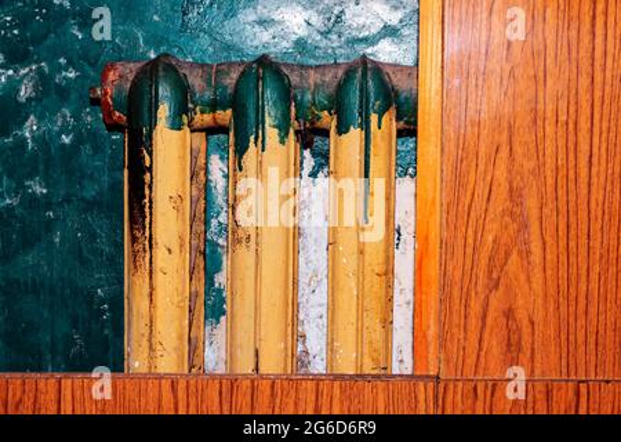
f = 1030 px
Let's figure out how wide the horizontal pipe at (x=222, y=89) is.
~7 centimeters
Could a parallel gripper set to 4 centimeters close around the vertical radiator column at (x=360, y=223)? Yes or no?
no
